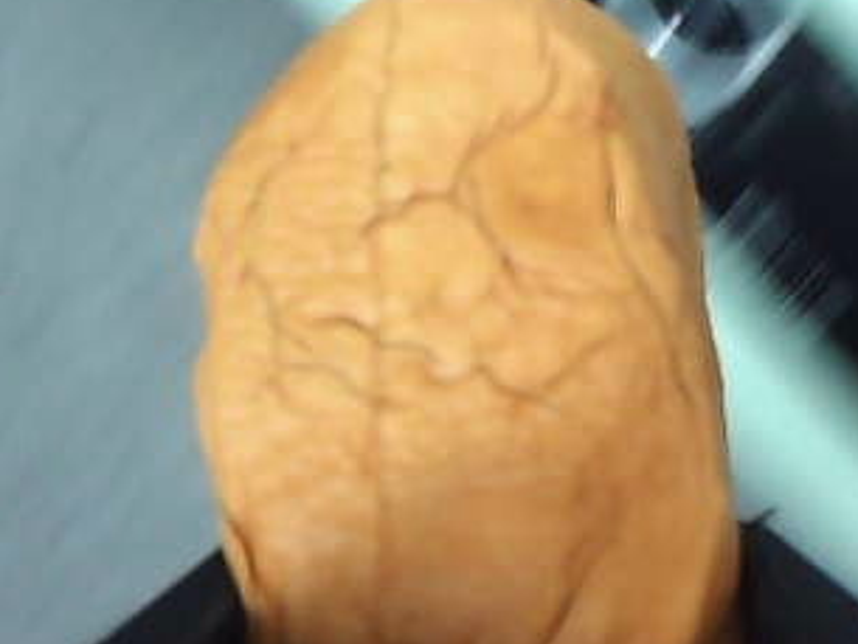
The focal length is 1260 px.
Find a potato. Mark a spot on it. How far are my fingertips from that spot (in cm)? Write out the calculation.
Where the fingertips would meet: at (502, 573), depth ≈ 12.3 cm
Potato: at (468, 440), depth ≈ 9.7 cm
Forward = object depth - fingertip depth = 9.7 - 12.3 = -2.6 cm
Right of the fingertips ≈ -0.3 cm
Down from the fingertips ≈ -1.6 cm
Distance = √(forward² + right² + down²) = √((-2.6)² + (-0.3)² + (-1.6)²) = 3.1 cm
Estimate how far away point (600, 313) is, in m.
0.101
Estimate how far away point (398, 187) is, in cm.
10.3
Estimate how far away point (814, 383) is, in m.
0.241
